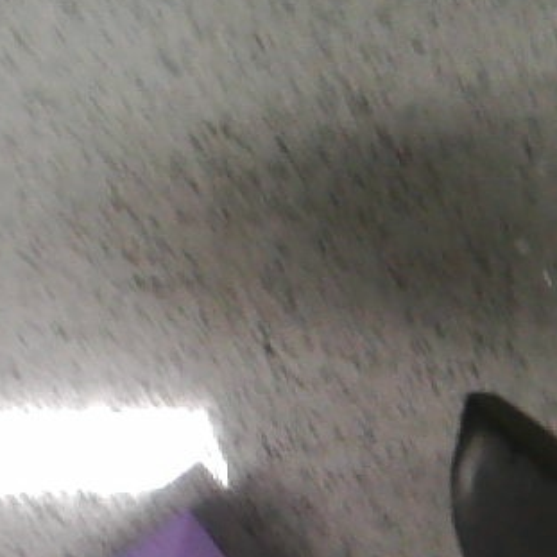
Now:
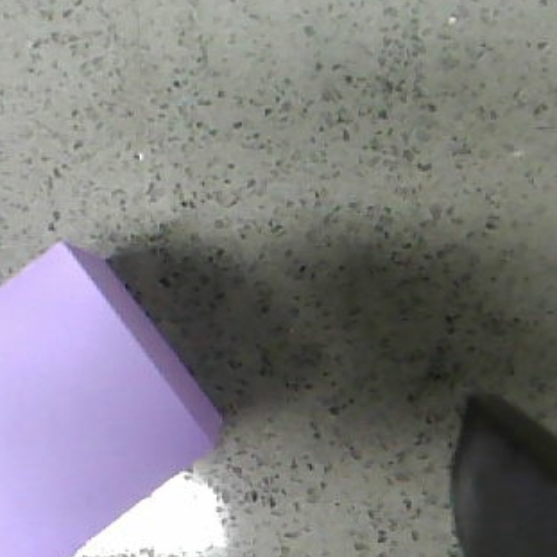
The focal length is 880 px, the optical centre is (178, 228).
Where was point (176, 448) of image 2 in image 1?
out of view
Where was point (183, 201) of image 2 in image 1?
[272, 457]
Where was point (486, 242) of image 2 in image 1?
out of view
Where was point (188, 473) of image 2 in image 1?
out of view
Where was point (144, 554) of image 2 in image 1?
out of view
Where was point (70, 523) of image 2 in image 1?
out of view
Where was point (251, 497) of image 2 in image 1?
out of view
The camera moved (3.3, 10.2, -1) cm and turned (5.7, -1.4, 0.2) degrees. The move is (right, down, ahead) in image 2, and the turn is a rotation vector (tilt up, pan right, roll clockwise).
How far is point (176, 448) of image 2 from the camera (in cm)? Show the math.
Match in image 1: out of view, so can't triangulate
Depth by eye ≈ 19.7 cm
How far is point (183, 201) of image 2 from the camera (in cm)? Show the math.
Match in image 1: (272, 457)
Lens distortion: small
With the camera's turn undone = (272, 457) rotated by (-5.7, 1.4, -0.2) degrees = (298, 554)
Parallax in y = 554 - 201 = 353 px
Pixels from centre = 554 - 228 = 326 px
Depth = (focal length * move down - pixels from centre * move ahead) / parallax = (880 * 10.2 - 326 * (-1)) / 353 = (8976 - (-326)) / 353 = 9302 / 353 = 26.4 cm
